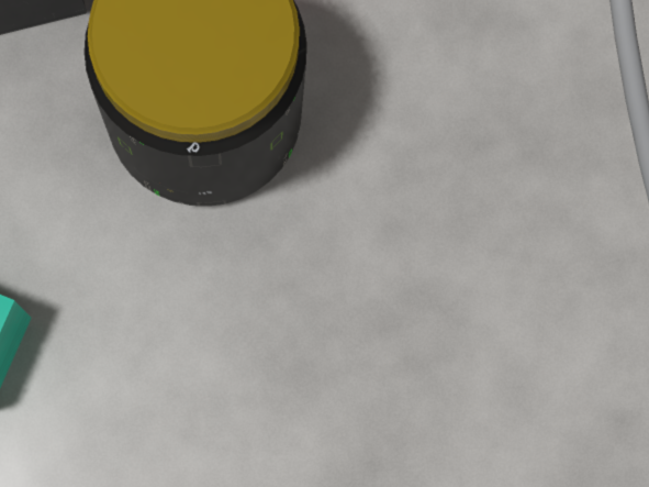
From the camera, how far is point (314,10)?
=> roughly 679 mm
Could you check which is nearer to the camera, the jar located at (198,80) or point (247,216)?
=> the jar located at (198,80)
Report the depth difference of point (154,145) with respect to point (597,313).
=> roughly -88 mm
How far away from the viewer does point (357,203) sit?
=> roughly 661 mm
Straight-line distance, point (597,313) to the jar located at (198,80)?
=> roughly 221 mm
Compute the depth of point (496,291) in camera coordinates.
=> roughly 655 mm
